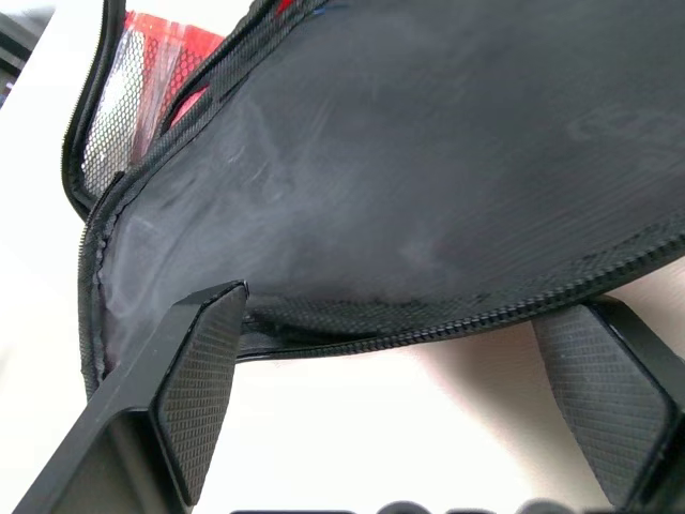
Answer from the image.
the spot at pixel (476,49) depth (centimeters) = 12
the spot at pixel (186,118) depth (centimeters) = 17
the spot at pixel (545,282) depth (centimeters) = 8
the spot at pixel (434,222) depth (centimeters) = 11
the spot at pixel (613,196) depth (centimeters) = 9
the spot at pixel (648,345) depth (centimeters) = 7
